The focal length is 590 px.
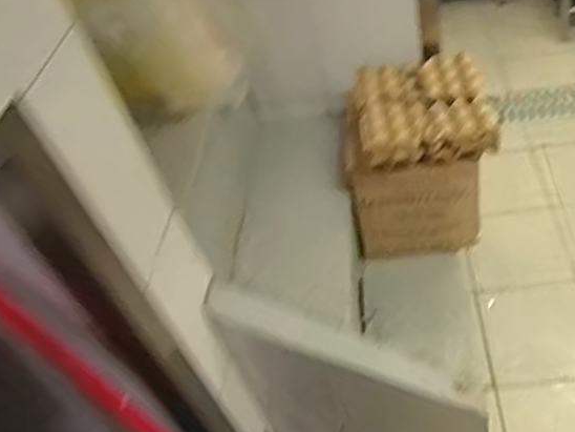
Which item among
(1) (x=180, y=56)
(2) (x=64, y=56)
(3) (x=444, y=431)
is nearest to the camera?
(2) (x=64, y=56)

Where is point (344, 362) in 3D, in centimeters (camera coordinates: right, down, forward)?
(10.5, 26.0, 107.5)

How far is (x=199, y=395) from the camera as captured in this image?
1.090 metres

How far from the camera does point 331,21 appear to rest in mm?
1400

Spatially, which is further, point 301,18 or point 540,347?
point 540,347

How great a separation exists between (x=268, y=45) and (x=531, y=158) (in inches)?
44.60

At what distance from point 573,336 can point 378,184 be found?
2.419 feet

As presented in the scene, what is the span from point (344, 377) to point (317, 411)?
0.121 meters

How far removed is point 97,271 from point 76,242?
0.205 ft

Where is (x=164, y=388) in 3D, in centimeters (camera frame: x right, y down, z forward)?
(-20.5, 29.3, 107.7)

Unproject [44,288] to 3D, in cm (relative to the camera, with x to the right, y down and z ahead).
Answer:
(-32.2, 9.5, 86.3)

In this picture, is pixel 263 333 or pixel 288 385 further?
pixel 288 385

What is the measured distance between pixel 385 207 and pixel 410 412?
460 millimetres

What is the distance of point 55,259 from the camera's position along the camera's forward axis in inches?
34.51

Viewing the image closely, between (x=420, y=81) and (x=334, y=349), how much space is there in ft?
2.124

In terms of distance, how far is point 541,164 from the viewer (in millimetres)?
1978

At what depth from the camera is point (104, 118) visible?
79.2 cm

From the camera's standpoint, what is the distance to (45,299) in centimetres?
87.3

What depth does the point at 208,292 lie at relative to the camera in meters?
0.979

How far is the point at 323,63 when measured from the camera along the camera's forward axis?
1.458m

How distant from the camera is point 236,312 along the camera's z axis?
3.316 feet

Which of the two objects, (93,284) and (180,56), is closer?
(93,284)

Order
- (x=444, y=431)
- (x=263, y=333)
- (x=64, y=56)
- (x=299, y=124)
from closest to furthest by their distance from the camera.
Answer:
(x=64, y=56)
(x=263, y=333)
(x=444, y=431)
(x=299, y=124)
